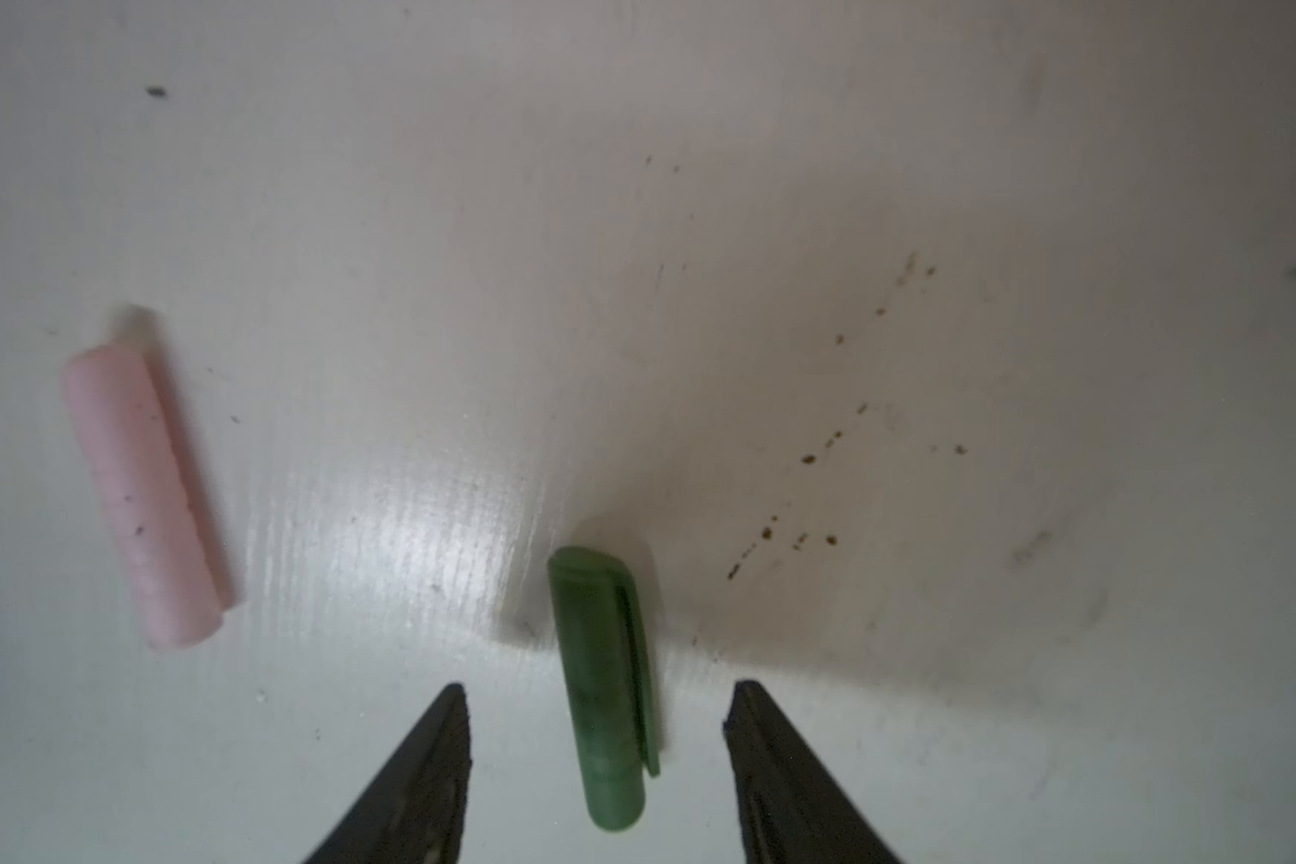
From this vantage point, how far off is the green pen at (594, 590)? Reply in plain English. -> Somewhere near 9.4cm.
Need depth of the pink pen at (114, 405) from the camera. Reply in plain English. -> 8.9cm from the camera.
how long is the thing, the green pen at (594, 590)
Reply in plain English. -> Roughly 5.8cm at its longest.
